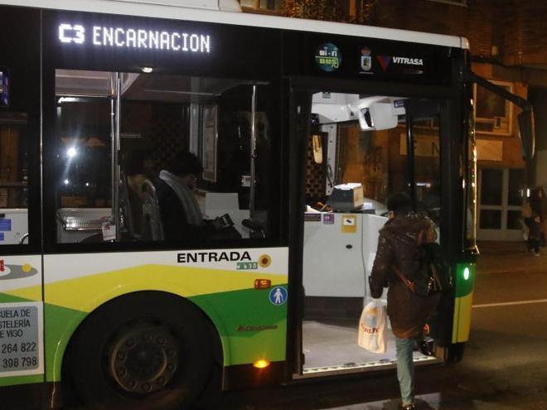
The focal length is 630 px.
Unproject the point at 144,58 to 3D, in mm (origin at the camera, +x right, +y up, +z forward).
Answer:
(-940, 1070, 4580)

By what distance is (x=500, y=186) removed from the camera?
67.1 ft

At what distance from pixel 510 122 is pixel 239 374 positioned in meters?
16.6

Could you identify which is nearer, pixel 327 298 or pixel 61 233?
pixel 61 233

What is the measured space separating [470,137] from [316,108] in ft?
7.38

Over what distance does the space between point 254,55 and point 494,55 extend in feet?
51.1

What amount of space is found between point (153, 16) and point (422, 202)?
124 inches

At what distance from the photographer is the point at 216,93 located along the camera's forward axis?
5180mm

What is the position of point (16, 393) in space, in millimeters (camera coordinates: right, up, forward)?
(-1798, -1316, 4350)

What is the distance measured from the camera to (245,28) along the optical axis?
4.84 metres

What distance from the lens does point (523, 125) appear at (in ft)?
18.1

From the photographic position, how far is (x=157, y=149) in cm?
512

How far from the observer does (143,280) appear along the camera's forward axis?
455cm

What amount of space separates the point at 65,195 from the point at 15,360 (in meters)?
1.20

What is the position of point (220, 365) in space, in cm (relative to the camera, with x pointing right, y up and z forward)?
(-41, -125, 492)

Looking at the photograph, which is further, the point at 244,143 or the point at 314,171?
the point at 314,171

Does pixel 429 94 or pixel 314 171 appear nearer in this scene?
pixel 429 94

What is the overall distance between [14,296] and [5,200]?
2.27 feet

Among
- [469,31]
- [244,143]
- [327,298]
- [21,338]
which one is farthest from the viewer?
[469,31]

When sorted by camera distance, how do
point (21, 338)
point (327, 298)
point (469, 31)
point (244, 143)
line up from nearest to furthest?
point (21, 338) < point (244, 143) < point (327, 298) < point (469, 31)

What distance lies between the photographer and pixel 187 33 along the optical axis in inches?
184

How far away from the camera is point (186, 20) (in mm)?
4679

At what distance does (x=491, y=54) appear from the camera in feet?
60.9
